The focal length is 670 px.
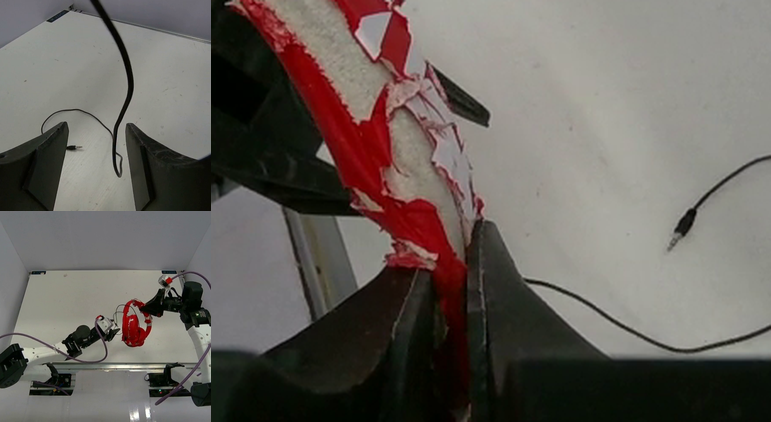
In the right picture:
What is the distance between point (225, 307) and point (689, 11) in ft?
1.447

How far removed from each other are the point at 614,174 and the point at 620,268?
0.070m

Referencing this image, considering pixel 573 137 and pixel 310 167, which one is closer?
pixel 310 167

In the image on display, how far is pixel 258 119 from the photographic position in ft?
0.927

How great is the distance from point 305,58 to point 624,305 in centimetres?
37.2

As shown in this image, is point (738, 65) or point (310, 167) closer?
point (310, 167)

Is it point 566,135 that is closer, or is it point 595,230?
point 595,230

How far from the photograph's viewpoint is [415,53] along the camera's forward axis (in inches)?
4.44

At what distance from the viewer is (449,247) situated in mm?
113

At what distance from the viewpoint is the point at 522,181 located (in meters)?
0.505

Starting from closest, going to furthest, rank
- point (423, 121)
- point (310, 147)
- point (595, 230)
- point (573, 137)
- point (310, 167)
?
1. point (423, 121)
2. point (310, 167)
3. point (310, 147)
4. point (595, 230)
5. point (573, 137)

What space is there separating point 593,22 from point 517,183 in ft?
0.497

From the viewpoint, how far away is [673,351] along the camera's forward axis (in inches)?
16.84

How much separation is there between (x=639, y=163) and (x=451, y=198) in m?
0.386

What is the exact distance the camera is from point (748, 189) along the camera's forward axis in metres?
0.449

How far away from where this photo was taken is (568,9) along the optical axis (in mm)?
552

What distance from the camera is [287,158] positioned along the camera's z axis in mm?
278

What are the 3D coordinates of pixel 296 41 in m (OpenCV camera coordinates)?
(-0.031, -0.027, 0.104)

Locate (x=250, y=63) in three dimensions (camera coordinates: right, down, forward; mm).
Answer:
(-101, -62, 276)

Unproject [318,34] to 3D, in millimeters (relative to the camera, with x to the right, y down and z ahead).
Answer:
(-27, -28, 104)

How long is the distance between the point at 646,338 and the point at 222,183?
39.5 centimetres

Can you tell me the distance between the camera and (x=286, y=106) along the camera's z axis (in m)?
0.301

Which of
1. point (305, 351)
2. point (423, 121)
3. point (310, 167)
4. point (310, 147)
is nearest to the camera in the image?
point (305, 351)
